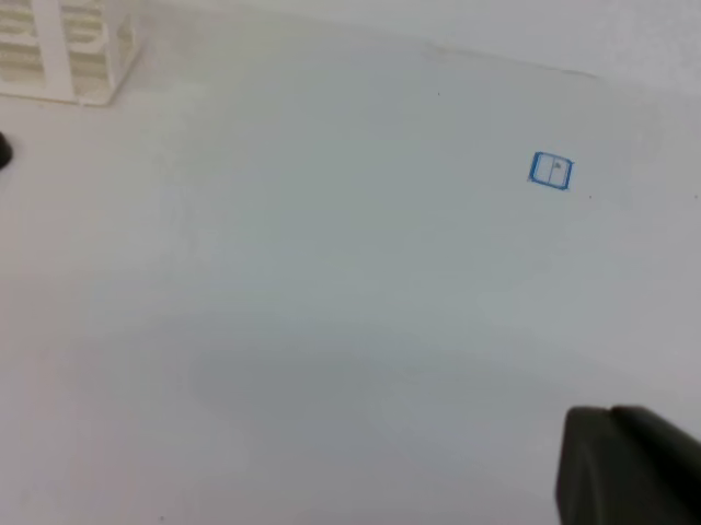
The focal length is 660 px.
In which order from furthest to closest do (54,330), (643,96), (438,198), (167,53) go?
(643,96) → (167,53) → (438,198) → (54,330)

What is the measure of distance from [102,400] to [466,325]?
0.17 meters

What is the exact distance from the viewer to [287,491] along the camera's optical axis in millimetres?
254

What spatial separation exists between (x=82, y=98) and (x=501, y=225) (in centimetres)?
26.0

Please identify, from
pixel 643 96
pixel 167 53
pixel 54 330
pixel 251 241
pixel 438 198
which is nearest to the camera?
pixel 54 330

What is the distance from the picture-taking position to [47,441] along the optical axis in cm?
25.2

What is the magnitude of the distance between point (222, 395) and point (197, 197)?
0.423ft

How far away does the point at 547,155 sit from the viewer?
45.3cm

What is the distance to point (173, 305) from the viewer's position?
1.007 ft

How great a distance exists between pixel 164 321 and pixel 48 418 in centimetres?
6.4

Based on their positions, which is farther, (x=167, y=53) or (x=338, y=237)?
(x=167, y=53)

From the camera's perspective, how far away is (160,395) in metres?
0.27

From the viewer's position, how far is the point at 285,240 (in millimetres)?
350

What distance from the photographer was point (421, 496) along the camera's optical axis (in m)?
0.26

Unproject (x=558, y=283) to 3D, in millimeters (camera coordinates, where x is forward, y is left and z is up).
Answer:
(363, -119, -1)

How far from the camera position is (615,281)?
0.37 m

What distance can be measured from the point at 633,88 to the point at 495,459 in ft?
1.30

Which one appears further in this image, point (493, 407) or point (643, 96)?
point (643, 96)

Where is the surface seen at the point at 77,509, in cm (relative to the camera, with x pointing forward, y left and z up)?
(23.6, 9.2, -8.0)

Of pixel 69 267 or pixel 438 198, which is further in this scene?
pixel 438 198

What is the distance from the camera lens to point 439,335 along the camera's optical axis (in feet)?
1.06

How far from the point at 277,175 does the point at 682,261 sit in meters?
0.24

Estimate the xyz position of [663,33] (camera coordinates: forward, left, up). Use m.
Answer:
(0.525, -0.254, 0.195)
